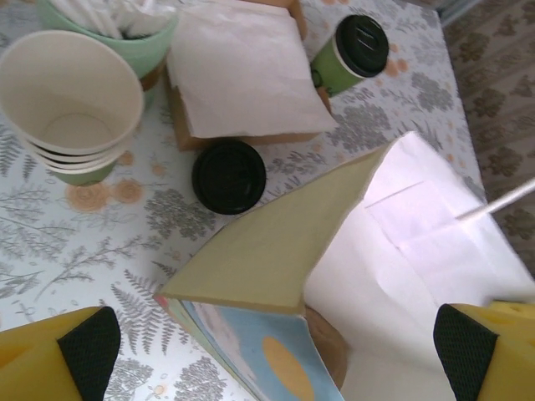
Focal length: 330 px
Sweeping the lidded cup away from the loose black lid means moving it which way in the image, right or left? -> Right.
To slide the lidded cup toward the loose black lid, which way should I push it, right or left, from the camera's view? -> Left.
